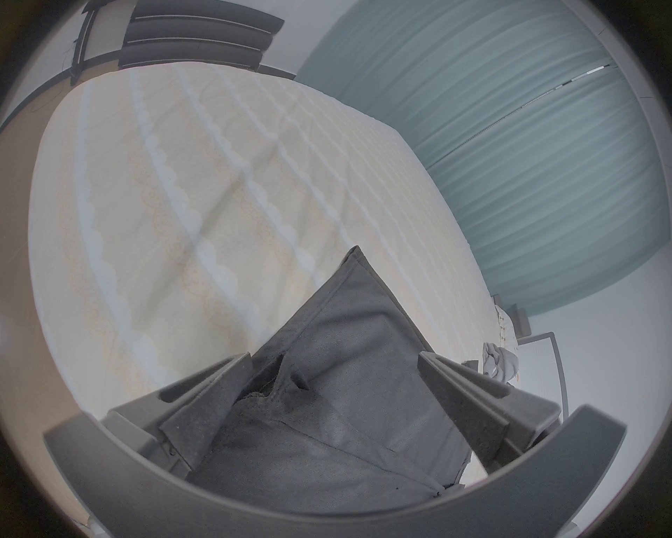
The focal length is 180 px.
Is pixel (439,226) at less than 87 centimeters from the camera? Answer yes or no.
yes

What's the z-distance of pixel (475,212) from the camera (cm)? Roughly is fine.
116 centimeters

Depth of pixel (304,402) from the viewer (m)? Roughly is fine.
0.12 meters

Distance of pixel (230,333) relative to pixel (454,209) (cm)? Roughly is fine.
161 centimeters

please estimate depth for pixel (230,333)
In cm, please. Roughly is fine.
12 centimeters

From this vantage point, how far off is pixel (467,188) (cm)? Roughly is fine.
112 centimeters

